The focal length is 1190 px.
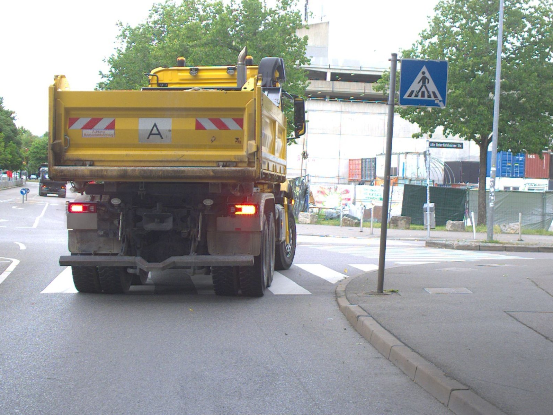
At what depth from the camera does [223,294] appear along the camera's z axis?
15.4m

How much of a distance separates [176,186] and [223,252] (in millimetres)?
989

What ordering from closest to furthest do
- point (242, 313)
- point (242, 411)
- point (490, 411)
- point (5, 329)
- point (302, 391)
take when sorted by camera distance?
point (490, 411)
point (242, 411)
point (302, 391)
point (5, 329)
point (242, 313)

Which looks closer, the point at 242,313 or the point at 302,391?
the point at 302,391

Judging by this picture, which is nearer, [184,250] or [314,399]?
[314,399]

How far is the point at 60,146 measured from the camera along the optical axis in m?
13.9

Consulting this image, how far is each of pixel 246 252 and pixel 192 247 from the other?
869 millimetres

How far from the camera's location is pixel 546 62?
4637cm

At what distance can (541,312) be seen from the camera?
42.3 feet

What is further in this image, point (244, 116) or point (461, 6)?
point (461, 6)

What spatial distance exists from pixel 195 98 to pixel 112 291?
4839 millimetres

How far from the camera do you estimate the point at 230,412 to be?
302 inches

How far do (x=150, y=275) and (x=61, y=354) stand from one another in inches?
247

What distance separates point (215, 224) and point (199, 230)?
37cm

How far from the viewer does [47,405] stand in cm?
786

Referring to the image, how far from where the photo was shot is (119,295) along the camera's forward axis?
15.2 metres

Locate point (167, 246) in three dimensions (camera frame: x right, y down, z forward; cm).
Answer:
(-140, 50, 1518)

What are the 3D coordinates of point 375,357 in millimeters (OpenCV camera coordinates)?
(827, 1252, 9972)

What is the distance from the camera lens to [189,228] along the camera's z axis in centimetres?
1449

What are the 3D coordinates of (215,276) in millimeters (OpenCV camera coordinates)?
(-779, 871, 15167)

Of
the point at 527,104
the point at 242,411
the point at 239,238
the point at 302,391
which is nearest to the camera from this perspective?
the point at 242,411

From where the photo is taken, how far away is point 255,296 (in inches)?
590

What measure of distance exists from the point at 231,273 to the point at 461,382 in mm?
6728
